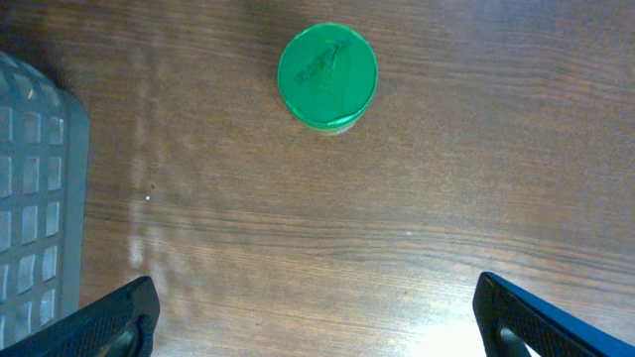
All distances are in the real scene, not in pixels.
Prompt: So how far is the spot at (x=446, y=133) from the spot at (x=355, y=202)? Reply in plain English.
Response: The spot at (x=446, y=133) and the spot at (x=355, y=202) sit about 4.1 inches from each other.

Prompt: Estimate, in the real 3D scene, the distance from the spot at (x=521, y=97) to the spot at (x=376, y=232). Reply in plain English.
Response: The spot at (x=521, y=97) and the spot at (x=376, y=232) sit about 7.1 inches from each other.

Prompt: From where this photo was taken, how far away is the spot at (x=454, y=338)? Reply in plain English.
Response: In this image, the depth of the spot at (x=454, y=338) is roughly 11.9 inches.

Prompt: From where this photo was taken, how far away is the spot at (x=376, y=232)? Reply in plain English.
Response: The depth of the spot at (x=376, y=232) is 11.8 inches.

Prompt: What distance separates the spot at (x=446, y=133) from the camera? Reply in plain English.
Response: From where the picture was taken, the spot at (x=446, y=133) is about 11.5 inches away.

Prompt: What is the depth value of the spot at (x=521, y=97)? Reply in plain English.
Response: The spot at (x=521, y=97) is at a depth of 11.4 inches.

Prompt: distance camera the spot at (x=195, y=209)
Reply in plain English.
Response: From the viewpoint of this photo, the spot at (x=195, y=209) is 12.0 inches away.

